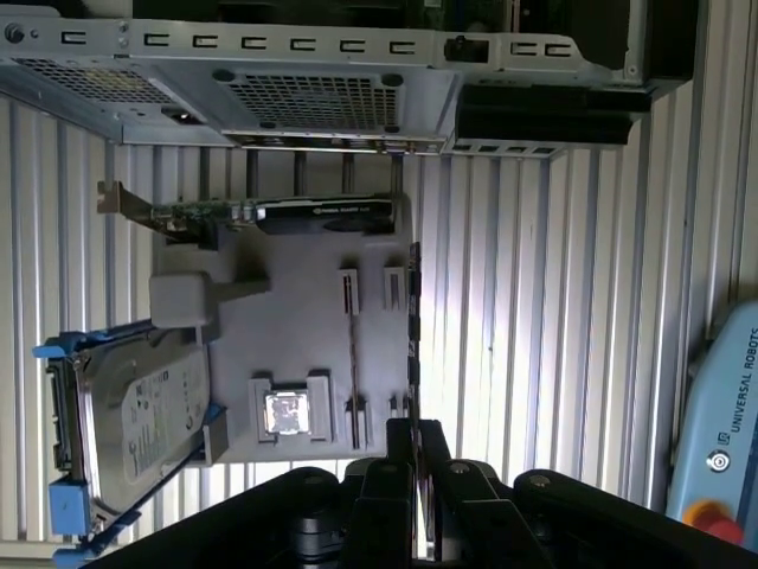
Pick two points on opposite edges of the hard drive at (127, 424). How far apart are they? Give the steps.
Actual size ≈ 9.9 cm
Endpoints: (120, 337), (135, 504)
Size in the image = √((135 - 120)² + (504 - 337)²) = 168 px
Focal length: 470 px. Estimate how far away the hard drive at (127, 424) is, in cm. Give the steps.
Distance from the camera = focal length × actual size / size in the image = 470 × 9.9 / 168 = 27.7 cm
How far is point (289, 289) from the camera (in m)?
0.377
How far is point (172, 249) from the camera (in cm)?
34.2
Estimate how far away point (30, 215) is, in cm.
38.0
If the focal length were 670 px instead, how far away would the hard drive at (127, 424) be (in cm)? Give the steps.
Distance from the camera = focal length × actual size / size in the image = 670 × 9.9 / 168 = 39.5 cm
